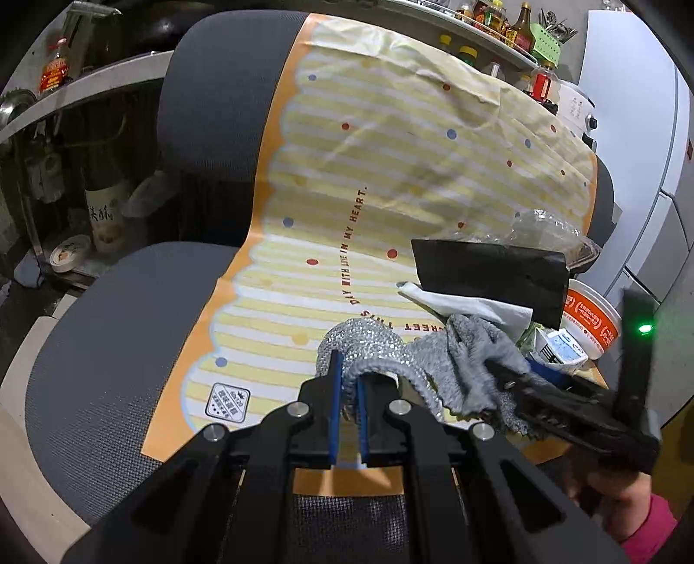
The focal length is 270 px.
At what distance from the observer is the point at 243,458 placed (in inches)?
2.43

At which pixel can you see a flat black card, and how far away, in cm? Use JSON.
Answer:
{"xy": [489, 269], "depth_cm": 24.8}

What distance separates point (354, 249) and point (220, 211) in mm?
206

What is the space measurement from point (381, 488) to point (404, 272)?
29.8 centimetres

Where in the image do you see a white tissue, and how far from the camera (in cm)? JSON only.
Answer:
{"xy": [468, 305], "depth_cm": 26.5}

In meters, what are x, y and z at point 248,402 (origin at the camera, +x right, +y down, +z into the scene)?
(-0.071, 0.078, 0.172)

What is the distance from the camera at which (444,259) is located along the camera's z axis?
0.912 feet

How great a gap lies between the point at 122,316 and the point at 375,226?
33.6 cm

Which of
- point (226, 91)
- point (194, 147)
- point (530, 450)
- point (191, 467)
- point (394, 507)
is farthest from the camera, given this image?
point (194, 147)

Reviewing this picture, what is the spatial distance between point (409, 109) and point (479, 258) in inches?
8.33

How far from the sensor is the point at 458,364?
206 millimetres

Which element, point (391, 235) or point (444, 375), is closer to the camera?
point (444, 375)

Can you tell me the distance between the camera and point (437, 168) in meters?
0.320

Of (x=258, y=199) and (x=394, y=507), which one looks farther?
(x=258, y=199)

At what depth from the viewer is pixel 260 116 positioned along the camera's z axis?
10.58 inches

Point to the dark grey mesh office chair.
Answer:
(109,347)

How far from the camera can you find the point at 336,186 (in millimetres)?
334

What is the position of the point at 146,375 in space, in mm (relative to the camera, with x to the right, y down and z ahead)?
(-154, 63, 156)

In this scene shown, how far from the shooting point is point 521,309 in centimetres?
23.5

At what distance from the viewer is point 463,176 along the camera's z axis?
12.68 inches
